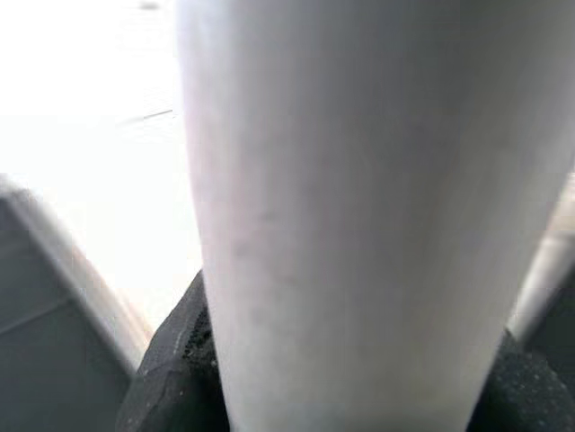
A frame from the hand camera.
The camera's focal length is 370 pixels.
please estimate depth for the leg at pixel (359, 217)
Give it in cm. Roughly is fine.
5 cm
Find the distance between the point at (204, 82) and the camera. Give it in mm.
47 mm
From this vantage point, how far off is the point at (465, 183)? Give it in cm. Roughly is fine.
5 cm
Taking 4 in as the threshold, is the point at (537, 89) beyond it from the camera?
Nope
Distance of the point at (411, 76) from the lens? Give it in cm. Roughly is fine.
4 cm
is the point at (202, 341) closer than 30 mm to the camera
Nope
